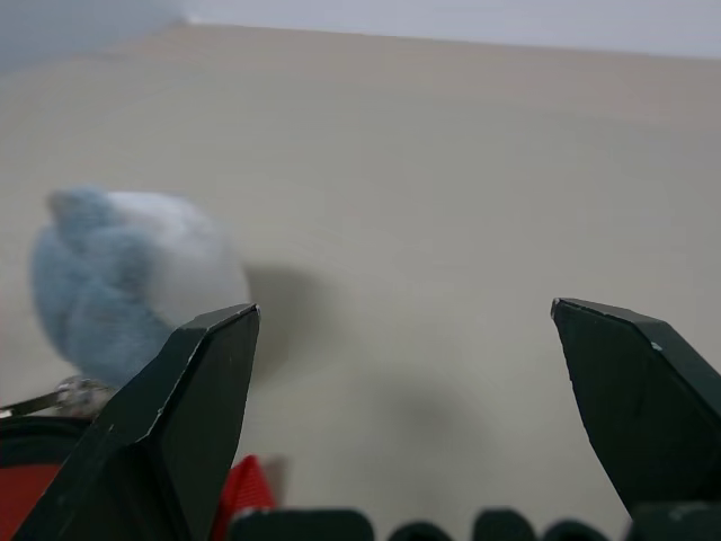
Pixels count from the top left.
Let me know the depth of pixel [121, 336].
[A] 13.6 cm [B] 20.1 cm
[A] 13.6 cm
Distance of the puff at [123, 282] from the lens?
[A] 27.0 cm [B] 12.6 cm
[B] 12.6 cm
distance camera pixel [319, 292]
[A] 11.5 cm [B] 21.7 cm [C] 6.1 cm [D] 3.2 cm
[B] 21.7 cm
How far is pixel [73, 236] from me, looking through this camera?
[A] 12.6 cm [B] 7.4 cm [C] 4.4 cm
[A] 12.6 cm
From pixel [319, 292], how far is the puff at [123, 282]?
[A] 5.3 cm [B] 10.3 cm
[B] 10.3 cm
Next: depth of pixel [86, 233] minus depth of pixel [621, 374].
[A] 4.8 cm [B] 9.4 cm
[A] 4.8 cm
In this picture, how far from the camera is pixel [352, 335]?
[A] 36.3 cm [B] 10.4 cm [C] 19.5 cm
[C] 19.5 cm
